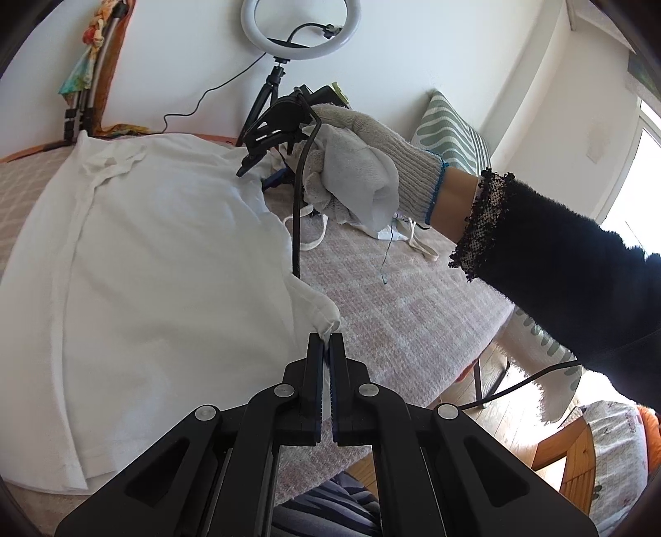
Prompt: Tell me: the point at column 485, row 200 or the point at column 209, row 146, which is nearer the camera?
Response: The point at column 485, row 200

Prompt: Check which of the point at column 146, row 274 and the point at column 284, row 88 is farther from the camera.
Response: The point at column 284, row 88

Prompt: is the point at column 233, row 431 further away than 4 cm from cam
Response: Yes

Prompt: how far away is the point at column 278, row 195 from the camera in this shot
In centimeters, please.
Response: Approx. 34.7 cm

